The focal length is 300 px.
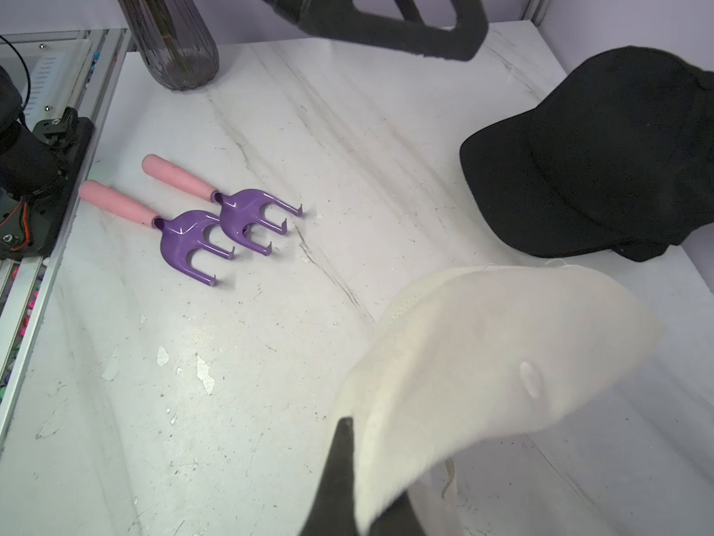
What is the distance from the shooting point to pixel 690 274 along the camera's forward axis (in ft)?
1.101

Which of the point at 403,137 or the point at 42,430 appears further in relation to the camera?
the point at 403,137

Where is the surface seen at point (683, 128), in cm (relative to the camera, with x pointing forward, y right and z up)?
(25.6, 28.3, 11.3)

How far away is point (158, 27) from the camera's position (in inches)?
15.24

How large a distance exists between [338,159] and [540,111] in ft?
0.813

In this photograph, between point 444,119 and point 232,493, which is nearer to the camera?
point 232,493

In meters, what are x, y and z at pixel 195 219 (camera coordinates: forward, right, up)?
(0.347, -0.187, 0.052)

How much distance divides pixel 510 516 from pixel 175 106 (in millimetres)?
599

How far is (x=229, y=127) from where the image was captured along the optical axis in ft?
1.382

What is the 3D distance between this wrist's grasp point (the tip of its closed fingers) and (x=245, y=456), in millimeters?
219

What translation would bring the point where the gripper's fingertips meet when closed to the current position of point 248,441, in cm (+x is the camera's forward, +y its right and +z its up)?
(17.2, -9.7, -9.3)

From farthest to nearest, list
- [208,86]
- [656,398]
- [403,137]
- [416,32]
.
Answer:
[208,86] → [403,137] → [656,398] → [416,32]

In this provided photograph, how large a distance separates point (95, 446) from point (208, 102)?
414mm

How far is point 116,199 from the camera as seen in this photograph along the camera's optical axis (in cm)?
34.7

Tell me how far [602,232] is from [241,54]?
56.2cm

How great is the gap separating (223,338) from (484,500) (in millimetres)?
271

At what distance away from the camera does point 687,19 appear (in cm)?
34.3

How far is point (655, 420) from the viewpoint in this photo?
0.909 feet

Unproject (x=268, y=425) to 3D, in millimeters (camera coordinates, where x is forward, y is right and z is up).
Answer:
(273, -79, -131)

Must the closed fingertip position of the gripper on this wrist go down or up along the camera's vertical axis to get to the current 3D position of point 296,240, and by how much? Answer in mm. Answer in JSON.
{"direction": "up", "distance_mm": 79}

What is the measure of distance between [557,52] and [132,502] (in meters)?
0.818

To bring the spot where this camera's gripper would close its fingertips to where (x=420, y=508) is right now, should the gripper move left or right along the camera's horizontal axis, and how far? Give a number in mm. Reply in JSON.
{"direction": "right", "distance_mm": 45}

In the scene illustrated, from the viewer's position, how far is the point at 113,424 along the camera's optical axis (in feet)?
0.893

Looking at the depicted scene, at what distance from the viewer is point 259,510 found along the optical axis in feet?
0.815

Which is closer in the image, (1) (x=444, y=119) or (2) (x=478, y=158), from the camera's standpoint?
(2) (x=478, y=158)

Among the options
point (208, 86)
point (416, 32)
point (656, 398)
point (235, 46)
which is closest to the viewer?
point (416, 32)

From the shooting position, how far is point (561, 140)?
1.009 ft
